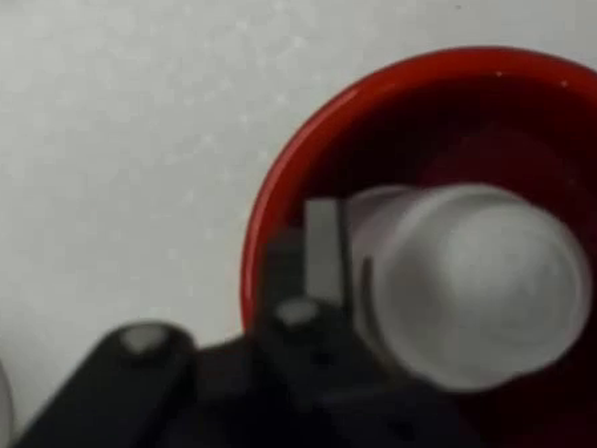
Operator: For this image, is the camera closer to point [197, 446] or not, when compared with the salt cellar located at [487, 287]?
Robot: yes
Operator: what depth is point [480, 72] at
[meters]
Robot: 0.187 m
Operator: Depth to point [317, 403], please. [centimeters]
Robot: 10.6 cm
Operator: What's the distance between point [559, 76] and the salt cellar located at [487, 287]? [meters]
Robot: 0.044 m
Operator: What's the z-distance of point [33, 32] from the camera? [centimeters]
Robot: 28.0 cm
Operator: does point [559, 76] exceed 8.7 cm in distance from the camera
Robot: yes
